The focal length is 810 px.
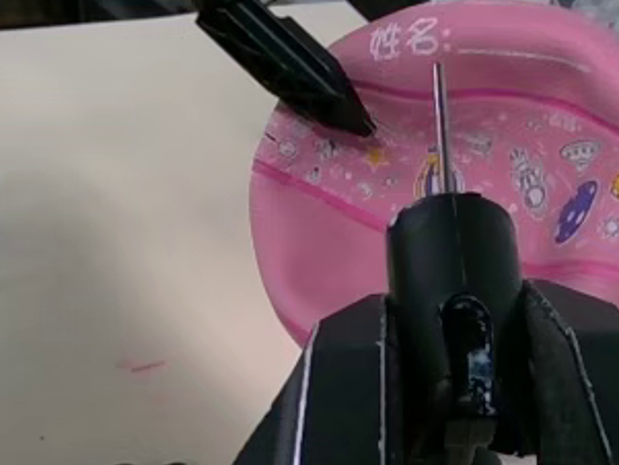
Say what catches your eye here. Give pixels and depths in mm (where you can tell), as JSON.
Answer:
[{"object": "black fitting", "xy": [451, 264], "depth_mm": 92}, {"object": "needle", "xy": [441, 126]}]

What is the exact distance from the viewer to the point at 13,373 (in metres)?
0.349

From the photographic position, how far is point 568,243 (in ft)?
0.819

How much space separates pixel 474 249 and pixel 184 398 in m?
0.262

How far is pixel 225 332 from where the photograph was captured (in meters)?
0.374

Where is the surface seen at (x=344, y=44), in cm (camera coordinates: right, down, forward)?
(1.4, -7.0, 30.5)

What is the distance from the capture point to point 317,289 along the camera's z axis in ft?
0.985

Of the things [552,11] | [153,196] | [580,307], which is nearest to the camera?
[580,307]

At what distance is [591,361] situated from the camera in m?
0.071

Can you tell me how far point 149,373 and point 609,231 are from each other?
0.666ft

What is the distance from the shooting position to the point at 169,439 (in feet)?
1.036

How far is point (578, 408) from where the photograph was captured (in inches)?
2.72

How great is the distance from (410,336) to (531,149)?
0.207 metres

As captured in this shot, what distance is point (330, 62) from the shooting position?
29.8cm

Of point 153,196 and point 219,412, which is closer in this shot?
point 219,412

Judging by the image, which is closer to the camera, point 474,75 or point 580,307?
point 580,307

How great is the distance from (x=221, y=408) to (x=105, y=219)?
0.170m

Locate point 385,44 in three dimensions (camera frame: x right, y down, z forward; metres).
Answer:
(0.028, -0.067, 0.291)
